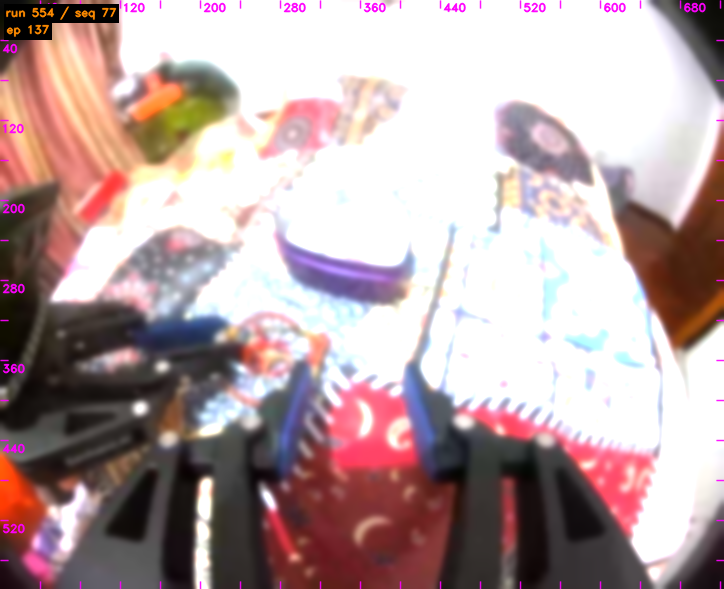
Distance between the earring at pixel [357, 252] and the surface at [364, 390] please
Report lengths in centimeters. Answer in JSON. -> {"answer_cm": 8.5}
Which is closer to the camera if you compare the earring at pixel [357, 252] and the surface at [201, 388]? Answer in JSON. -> {"answer": "surface at [201, 388]"}
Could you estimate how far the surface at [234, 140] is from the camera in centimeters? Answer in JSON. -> {"answer_cm": 84.4}
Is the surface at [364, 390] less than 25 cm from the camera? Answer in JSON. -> {"answer": true}
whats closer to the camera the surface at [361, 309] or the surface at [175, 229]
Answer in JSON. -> {"answer": "surface at [361, 309]"}
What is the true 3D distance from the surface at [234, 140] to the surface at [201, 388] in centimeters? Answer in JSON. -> {"answer_cm": 101.6}
